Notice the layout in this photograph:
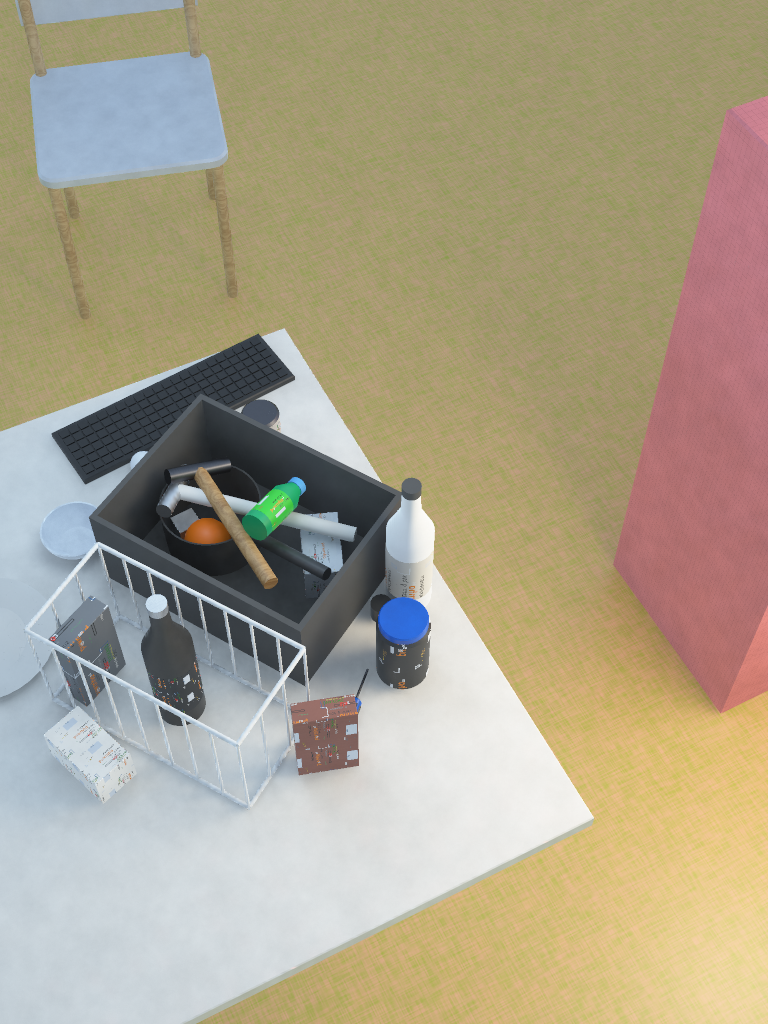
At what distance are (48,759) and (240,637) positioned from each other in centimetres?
34.7

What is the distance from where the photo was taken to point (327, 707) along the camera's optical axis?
1.975 metres

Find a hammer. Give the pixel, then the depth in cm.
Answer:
(246, 506), 224.2 cm

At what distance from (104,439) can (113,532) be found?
1.133ft

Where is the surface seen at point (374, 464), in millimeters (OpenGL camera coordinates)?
(-22, 112, -3251)

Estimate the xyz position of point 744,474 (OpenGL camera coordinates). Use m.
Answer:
(0.634, 0.066, -2.421)

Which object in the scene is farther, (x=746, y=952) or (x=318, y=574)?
(x=746, y=952)

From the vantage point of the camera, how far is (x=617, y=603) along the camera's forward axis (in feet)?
9.935

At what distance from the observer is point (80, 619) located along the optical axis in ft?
6.734

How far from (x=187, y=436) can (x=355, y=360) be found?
46.20 inches

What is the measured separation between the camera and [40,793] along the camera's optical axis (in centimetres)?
208.1

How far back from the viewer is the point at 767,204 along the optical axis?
2.068 m

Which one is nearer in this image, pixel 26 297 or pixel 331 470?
pixel 331 470

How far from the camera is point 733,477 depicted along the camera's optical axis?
8.070 feet

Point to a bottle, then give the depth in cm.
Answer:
[273, 509], 217.6 cm

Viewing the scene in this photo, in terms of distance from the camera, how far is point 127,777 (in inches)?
81.96

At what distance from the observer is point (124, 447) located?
244.7cm

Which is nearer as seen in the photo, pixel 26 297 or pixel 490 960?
pixel 490 960

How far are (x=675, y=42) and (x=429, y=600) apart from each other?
8.576 feet
